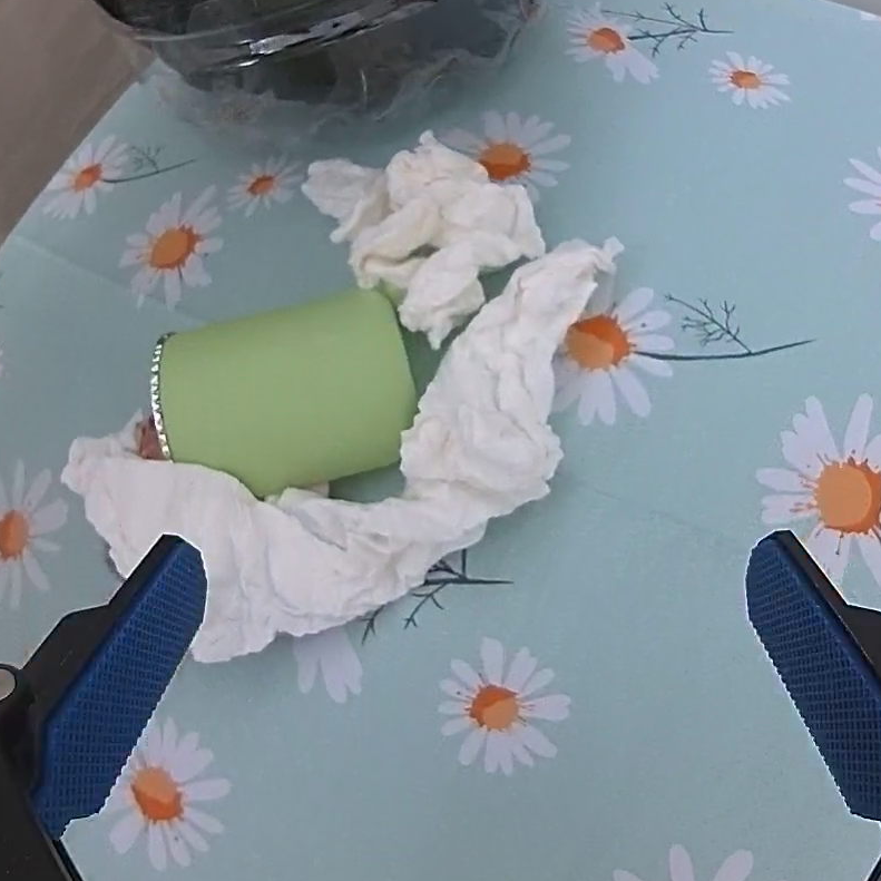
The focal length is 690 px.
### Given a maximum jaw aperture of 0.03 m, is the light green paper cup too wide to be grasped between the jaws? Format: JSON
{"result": true}

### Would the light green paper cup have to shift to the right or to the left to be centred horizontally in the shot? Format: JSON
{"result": "right"}

